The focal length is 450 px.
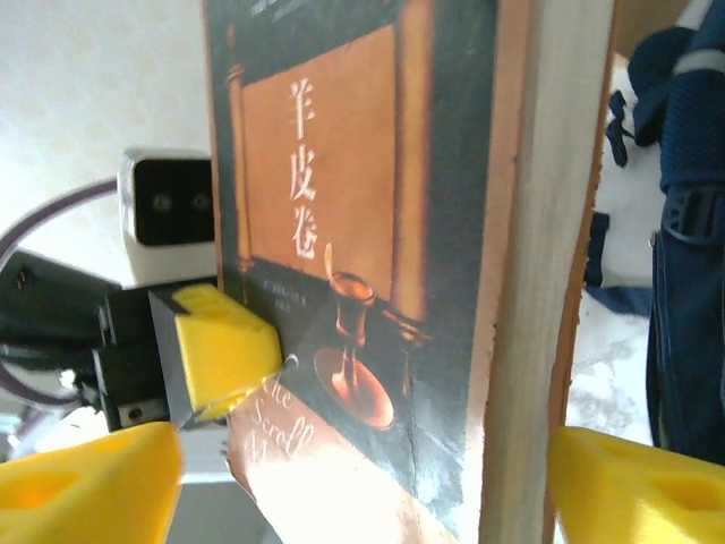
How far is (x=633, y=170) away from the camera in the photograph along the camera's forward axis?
0.351 m

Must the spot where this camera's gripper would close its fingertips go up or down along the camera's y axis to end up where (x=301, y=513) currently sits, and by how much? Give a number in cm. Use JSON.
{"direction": "down", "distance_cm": 4.5}

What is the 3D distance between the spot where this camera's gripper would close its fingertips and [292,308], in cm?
5.6

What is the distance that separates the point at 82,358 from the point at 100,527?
0.221 meters

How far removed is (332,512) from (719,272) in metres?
0.232

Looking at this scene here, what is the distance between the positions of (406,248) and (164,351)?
0.400ft

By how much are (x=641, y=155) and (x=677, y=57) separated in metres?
0.075

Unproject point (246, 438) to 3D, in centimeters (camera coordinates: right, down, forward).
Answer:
(-4.8, 6.7, 18.3)

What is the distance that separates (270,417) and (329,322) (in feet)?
0.199

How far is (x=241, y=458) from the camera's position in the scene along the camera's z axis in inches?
7.49

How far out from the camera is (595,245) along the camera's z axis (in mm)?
363

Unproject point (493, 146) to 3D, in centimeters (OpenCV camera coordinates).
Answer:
(2.2, -2.1, 7.4)

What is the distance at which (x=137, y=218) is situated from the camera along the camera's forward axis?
7.57 inches

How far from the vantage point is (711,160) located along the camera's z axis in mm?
247

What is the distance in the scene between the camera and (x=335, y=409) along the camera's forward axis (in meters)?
0.125

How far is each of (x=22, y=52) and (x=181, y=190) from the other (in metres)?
0.517

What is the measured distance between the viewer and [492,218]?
2.99 inches

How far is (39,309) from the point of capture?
0.236 m

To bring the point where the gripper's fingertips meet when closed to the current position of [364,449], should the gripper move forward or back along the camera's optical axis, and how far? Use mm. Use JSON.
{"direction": "forward", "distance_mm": 23}

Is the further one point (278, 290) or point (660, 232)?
point (660, 232)

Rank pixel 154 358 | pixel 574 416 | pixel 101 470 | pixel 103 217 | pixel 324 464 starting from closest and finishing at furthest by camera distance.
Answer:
pixel 101 470, pixel 324 464, pixel 154 358, pixel 574 416, pixel 103 217

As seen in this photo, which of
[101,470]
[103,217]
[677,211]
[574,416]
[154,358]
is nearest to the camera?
[101,470]

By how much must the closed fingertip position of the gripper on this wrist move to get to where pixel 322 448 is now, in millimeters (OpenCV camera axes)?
(-13, 16, 41)

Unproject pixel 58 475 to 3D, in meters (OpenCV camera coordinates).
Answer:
(-0.049, 0.032, 0.071)

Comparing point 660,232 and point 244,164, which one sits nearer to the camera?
point 244,164

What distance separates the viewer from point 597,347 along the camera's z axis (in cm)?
34.2
